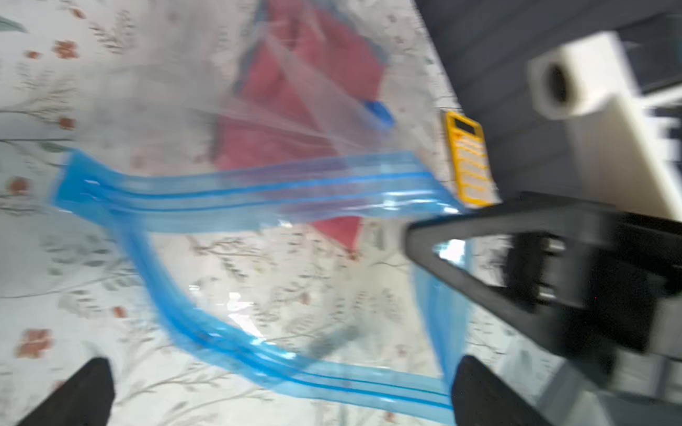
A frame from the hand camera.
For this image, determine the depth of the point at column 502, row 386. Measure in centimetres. 9
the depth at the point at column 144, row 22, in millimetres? 284
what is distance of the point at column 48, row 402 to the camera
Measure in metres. 0.07
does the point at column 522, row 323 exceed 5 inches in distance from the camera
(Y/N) Y
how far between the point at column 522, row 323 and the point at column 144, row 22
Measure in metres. 0.35
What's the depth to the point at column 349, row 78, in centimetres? 47
